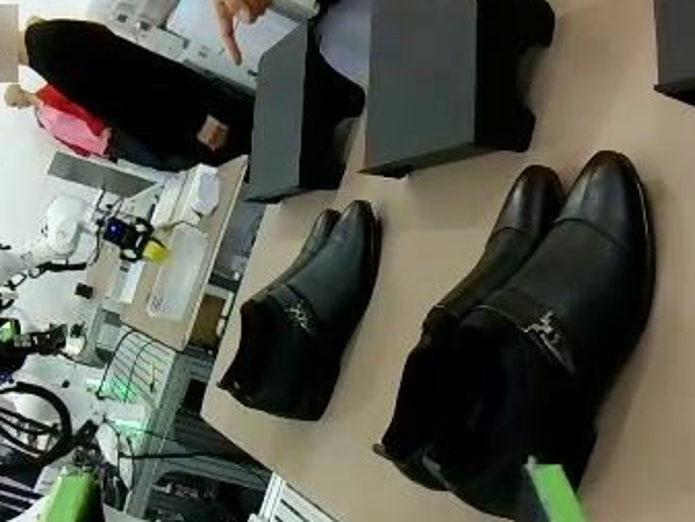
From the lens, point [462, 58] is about 670 mm away.
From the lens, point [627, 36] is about 594 mm away.
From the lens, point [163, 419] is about 2079 mm away.
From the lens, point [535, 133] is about 673 mm away.
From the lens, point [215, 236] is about 2111 mm away.
